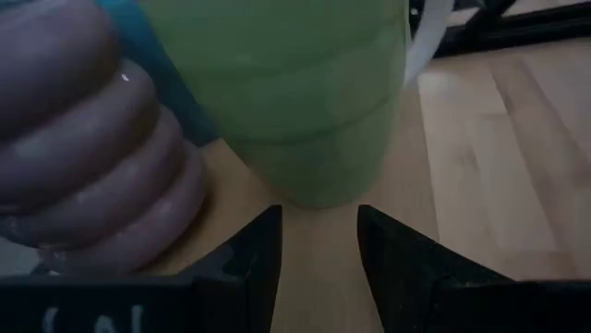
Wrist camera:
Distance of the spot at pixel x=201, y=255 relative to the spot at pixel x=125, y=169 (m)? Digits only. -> 0.054
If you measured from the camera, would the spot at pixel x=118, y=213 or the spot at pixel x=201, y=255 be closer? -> spot at pixel x=118, y=213
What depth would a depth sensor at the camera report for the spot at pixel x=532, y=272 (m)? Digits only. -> 0.230
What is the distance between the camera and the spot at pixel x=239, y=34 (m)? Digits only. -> 0.078
